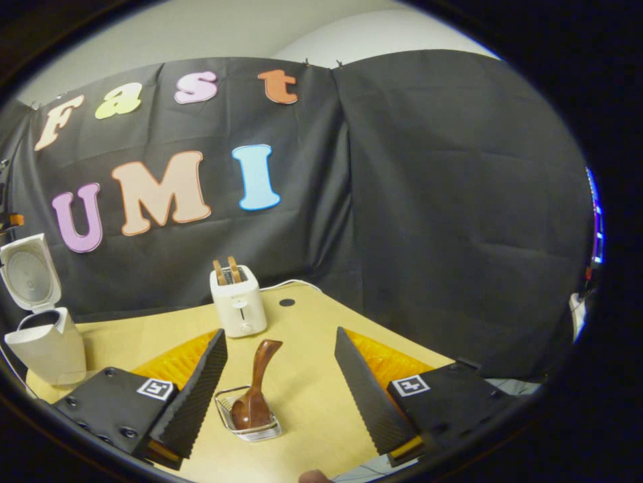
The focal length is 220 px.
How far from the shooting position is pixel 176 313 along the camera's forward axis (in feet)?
1.95

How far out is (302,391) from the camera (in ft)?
1.09

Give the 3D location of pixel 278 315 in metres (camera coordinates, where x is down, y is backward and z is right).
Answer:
(0.260, -0.622, -0.124)

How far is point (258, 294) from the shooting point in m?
0.51

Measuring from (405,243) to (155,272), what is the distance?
3.343ft

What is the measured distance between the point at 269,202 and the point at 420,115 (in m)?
0.80

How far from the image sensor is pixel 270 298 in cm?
73.7

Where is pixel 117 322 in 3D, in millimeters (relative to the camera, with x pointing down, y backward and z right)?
(341, -463, -722)

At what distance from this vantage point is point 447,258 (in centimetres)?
75.2

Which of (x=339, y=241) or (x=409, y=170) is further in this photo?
(x=339, y=241)

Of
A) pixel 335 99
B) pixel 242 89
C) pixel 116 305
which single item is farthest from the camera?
pixel 335 99

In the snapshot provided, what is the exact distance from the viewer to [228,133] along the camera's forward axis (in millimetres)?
727

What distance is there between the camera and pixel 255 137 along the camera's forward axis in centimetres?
78.7

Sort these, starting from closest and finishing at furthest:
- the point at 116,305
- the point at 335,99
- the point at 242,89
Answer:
the point at 116,305, the point at 242,89, the point at 335,99

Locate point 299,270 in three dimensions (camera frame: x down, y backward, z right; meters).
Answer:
(0.139, -0.897, -0.090)

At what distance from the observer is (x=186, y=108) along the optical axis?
0.61 metres

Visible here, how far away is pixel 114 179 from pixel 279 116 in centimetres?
77.7

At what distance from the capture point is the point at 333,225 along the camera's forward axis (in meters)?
0.95

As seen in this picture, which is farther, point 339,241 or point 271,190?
point 339,241

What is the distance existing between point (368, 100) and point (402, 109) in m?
0.21

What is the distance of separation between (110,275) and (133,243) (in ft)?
0.66

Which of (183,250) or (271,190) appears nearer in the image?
(183,250)

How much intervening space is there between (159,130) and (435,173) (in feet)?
3.64
